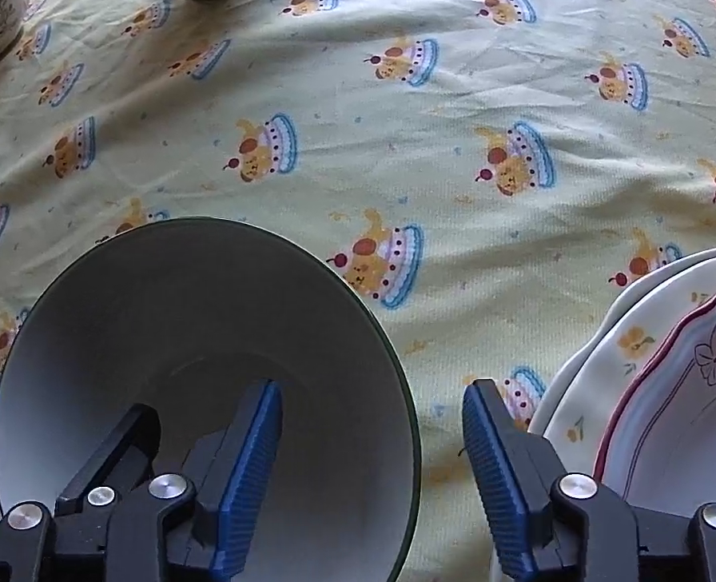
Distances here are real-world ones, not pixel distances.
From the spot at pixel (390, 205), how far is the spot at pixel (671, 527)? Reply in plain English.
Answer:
Measured in 3D, the distance from the spot at pixel (390, 205) to the spot at pixel (671, 527) is 16.9 centimeters.
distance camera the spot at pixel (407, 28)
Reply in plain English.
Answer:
In this image, the depth of the spot at pixel (407, 28) is roughly 24.8 centimeters.
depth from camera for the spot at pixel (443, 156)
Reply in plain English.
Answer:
In camera coordinates, the spot at pixel (443, 156) has a depth of 21.6 centimeters.
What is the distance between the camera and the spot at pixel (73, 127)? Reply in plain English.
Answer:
Along the camera's viewing axis, the spot at pixel (73, 127) is 24.5 centimeters out.
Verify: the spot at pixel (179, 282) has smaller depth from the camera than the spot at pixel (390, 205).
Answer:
yes
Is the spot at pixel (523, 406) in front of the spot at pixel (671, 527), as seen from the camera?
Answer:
no
